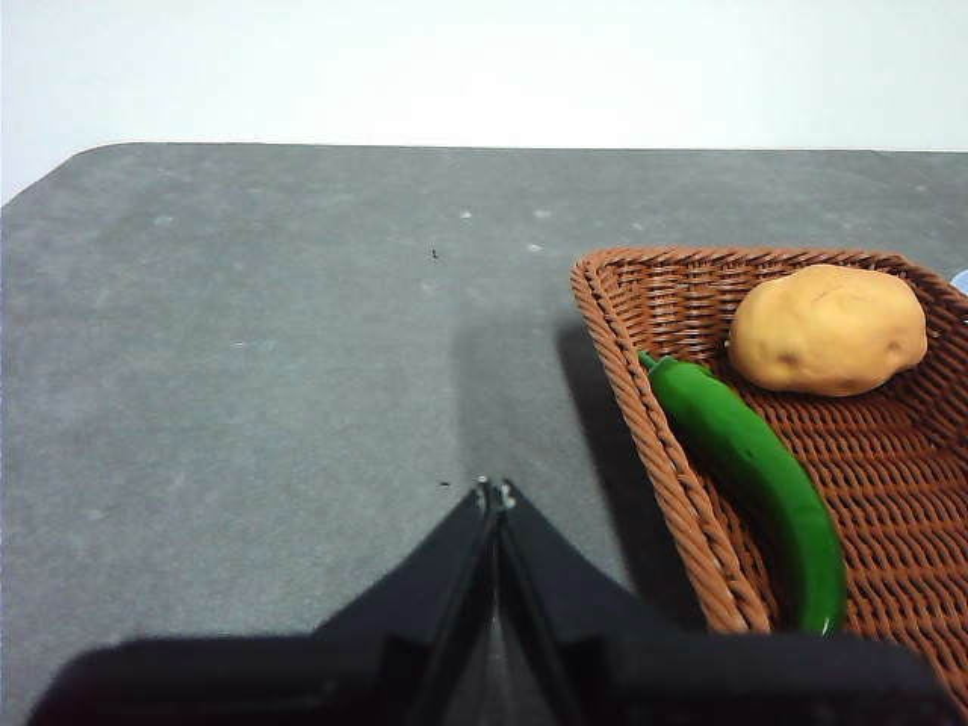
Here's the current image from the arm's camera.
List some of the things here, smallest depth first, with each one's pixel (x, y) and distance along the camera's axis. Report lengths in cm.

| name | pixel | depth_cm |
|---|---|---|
| brown wicker basket | [890, 465] | 30.7 |
| yellow potato | [829, 330] | 31.3 |

